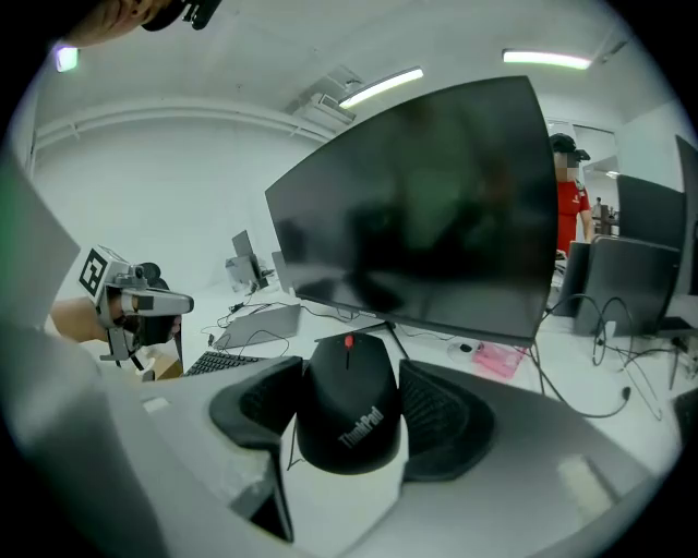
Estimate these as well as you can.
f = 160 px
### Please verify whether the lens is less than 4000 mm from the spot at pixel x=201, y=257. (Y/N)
Y

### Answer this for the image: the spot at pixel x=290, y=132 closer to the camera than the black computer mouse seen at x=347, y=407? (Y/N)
N

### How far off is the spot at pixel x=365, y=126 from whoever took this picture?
200 mm

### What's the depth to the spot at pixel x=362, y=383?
77 mm

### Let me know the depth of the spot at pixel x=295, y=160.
2493 mm

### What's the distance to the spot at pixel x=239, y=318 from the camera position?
670 mm

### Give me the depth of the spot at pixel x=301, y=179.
327 mm

